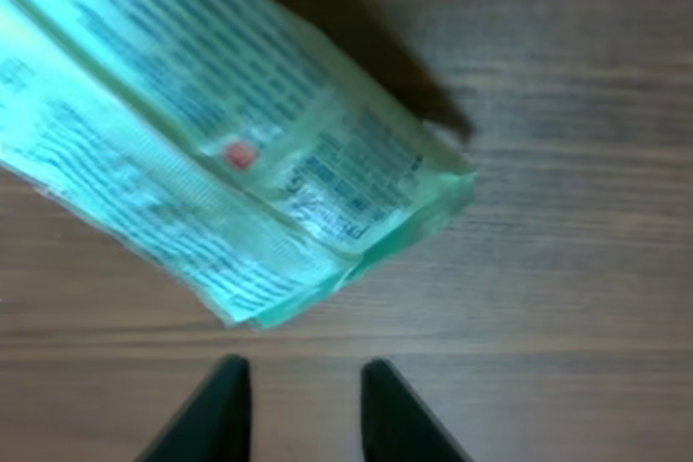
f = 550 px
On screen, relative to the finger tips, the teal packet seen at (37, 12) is higher.
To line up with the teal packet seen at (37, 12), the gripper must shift left.
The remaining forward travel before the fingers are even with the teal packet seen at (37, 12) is 13 mm.
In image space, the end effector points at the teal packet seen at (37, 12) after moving up.
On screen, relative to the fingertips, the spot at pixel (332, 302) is higher.
